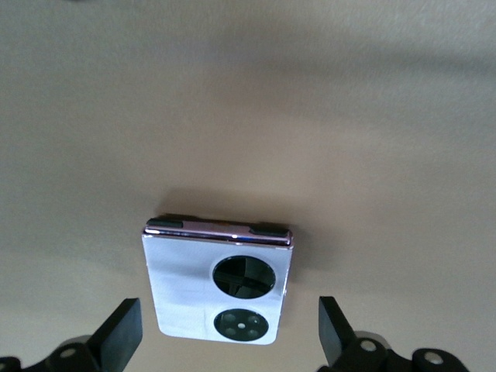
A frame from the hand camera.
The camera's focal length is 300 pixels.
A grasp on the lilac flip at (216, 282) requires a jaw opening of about 7.2 cm.
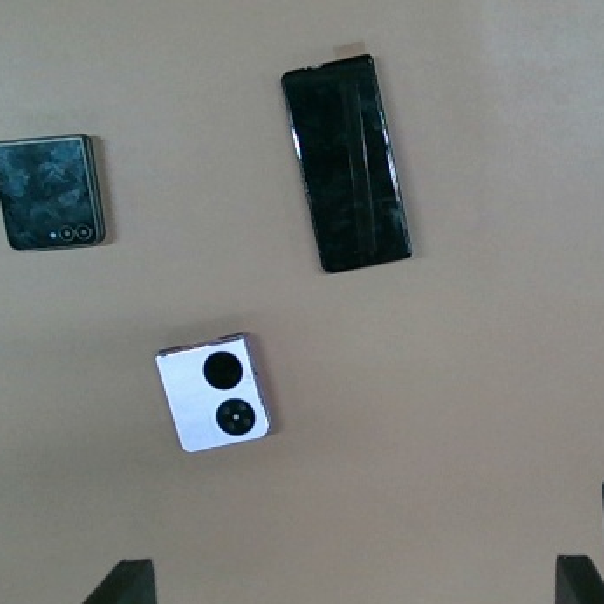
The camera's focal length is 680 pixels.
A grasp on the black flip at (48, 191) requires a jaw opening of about 7.6 cm.
